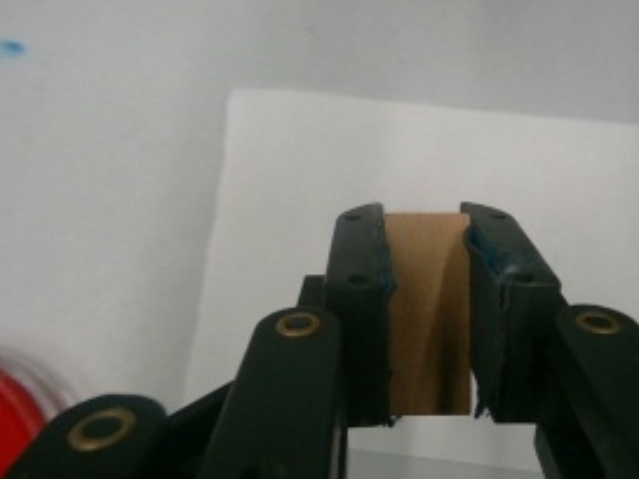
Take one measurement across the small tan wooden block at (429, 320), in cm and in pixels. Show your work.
Physical size ≈ 3.8 cm
Edges: (426, 213), (432, 413)
Size in the image = √((432 − 426)² + (413 − 213)²) = 200 px
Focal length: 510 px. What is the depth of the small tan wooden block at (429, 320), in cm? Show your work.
Distance = focal length × physical size / size in the image = 510 × 3.8 / 200 = 9.7 cm
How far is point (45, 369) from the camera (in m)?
0.15
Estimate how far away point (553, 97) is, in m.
0.15
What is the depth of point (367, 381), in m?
0.08
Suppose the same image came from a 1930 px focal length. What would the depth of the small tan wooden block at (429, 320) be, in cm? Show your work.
Distance = focal length × physical size / size in the image = 1930 × 3.8 / 200 = 36.7 cm
